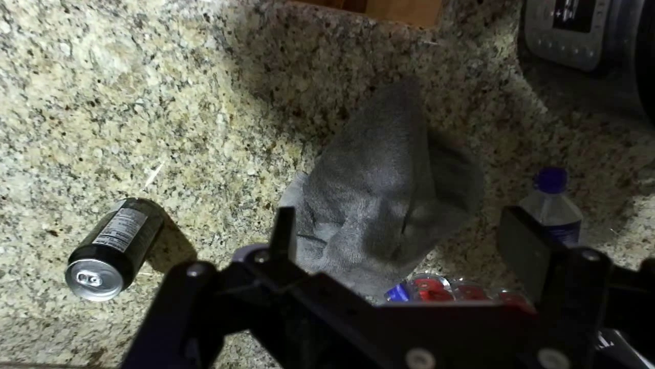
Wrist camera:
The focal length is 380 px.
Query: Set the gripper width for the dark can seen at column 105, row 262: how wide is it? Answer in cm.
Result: 6 cm
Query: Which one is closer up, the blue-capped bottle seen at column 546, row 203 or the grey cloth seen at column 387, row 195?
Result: the grey cloth
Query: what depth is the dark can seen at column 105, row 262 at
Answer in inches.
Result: 15 in
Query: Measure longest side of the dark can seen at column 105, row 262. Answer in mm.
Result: 131 mm
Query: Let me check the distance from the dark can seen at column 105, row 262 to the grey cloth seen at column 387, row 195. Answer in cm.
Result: 29 cm
